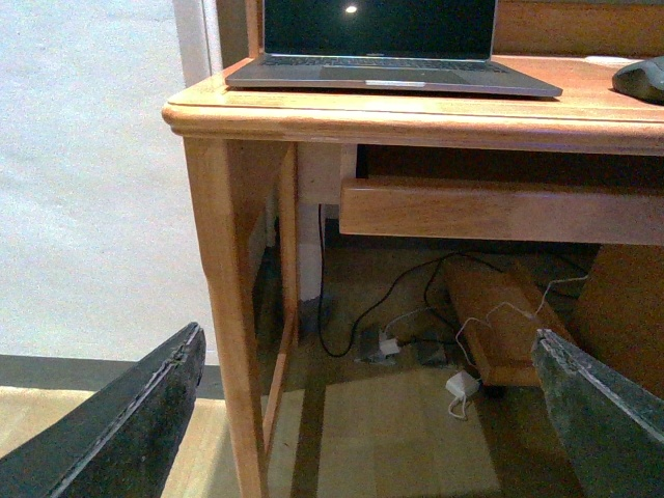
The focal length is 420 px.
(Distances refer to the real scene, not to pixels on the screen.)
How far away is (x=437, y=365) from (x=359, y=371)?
0.212 meters

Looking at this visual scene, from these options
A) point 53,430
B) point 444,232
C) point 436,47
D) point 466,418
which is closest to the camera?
point 53,430

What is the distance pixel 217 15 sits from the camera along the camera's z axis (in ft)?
1.654

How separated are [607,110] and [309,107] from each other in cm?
24.0

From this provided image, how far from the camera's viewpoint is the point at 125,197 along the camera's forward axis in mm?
690

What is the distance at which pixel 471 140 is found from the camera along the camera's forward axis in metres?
0.310

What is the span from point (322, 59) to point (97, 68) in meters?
0.339

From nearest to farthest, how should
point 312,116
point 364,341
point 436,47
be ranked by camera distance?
point 312,116 → point 436,47 → point 364,341

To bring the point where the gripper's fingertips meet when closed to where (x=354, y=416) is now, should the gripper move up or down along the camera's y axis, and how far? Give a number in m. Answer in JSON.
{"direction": "down", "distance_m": 0.357}

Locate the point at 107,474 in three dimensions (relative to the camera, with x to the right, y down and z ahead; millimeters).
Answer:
(-36, 35, 65)

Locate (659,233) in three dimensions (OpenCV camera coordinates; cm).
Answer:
(28.4, -1.8, 35.5)

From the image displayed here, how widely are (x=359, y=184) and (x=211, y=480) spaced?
2.433 feet

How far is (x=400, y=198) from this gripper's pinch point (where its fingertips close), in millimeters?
263

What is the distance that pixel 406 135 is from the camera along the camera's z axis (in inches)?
12.20

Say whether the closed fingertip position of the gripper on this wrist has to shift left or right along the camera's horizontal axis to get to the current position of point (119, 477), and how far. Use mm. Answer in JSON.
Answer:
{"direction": "left", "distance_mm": 44}

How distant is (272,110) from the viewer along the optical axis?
0.311 meters

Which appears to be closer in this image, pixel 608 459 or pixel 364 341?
pixel 608 459

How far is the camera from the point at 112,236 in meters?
0.732

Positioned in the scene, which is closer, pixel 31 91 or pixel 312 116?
pixel 312 116

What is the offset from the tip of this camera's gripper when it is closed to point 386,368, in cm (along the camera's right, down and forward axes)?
(13.6, 28.0, 99.4)

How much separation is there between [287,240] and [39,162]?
1.640 ft

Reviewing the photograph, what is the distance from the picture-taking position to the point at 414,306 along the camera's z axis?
1.315 m

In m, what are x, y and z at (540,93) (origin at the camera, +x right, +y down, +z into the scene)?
(0.179, -0.138, 0.353)

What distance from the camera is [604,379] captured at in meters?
0.080

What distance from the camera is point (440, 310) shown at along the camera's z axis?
1.289 m

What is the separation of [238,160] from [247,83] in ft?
0.217

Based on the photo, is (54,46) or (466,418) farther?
(466,418)
